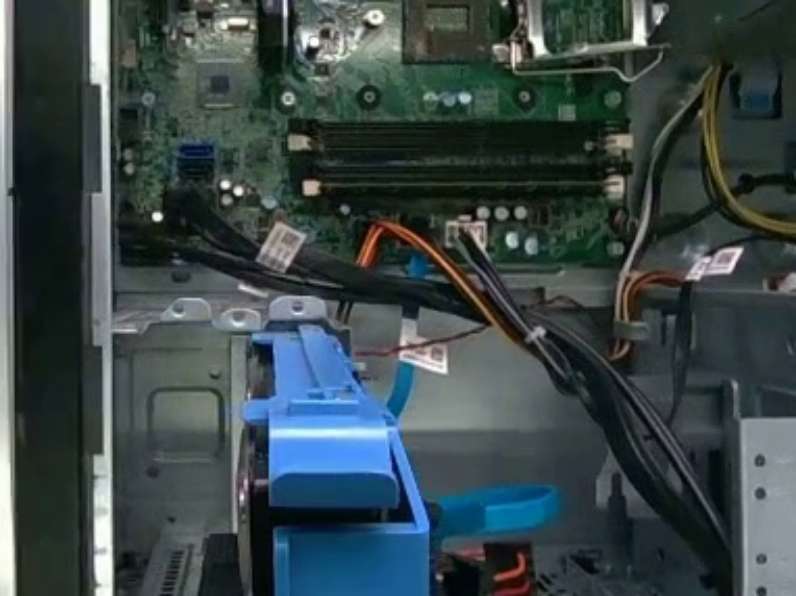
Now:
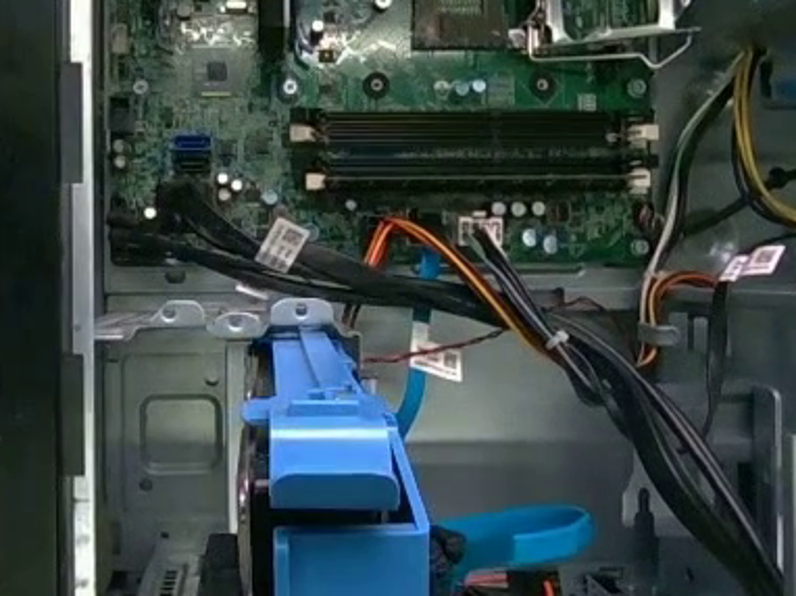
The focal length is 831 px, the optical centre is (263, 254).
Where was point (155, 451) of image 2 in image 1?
[161, 440]
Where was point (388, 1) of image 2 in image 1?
[380, 18]
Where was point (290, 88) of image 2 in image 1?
[288, 100]
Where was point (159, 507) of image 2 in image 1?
[165, 493]
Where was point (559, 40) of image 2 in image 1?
[540, 55]
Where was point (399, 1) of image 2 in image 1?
[390, 18]
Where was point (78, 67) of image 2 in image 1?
[97, 88]
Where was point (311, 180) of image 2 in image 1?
[308, 186]
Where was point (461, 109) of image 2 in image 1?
[448, 119]
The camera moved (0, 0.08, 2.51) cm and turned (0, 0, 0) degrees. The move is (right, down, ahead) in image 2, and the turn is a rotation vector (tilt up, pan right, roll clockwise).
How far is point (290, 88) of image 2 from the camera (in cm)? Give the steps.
Match in image 1: (288, 100)
Lens distortion: small
Without the rotation = (288, 100) rotated by (0, 0, 0) degrees = (288, 100)
Shift in y = 100 - 88 = 12 px
Pixels from centre = 100 - 254 = -154 px
Depth = (focal length × move down - pixels from centre × move ahead) / shift = (831 × 0.08 - (-154) × 2.51) / 12 = (66.48 - (-386.54)) / 12 = 453.02 / 12 = 37.8 cm
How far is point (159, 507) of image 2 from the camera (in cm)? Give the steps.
Match in image 1: (165, 493)
Lens distortion: small
Without the rotation = (165, 493) rotated by (0, 0, 0) degrees = (165, 493)
Shift in y = 493 - 507 = -14 px
Pixels from centre = 493 - 254 = 239 px
Depth = (focal length × move down - pixels from centre × move ahead) / shift = (831 × 0.08 - 239 × 2.51) / (-14) = (66.48 - 599.89) / (-14) = -533.41 / (-14) = 38.1 cm
